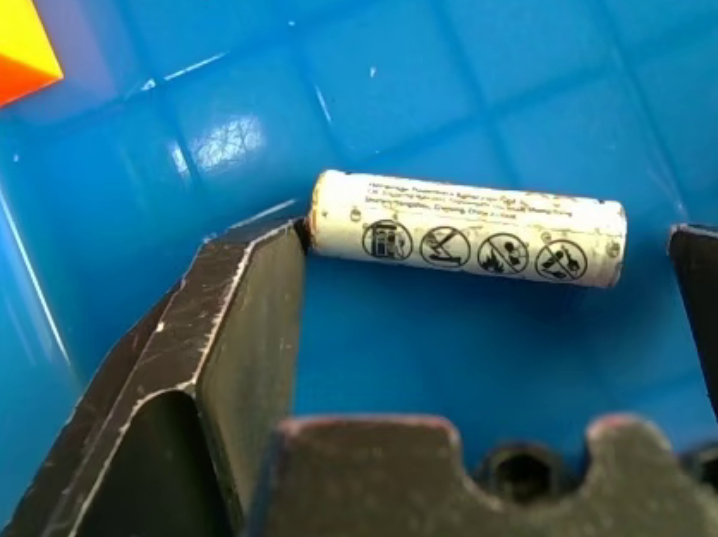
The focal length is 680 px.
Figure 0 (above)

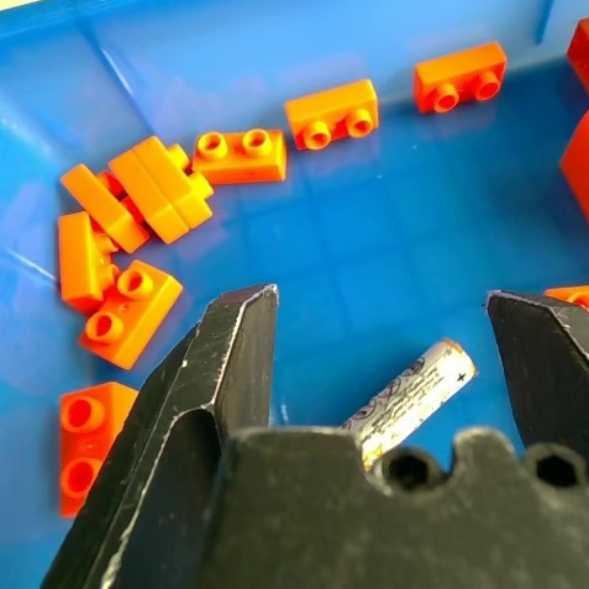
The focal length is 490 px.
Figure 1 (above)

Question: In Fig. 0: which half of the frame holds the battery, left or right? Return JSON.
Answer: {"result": "right"}

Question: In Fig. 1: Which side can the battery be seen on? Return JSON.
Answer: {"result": "right"}

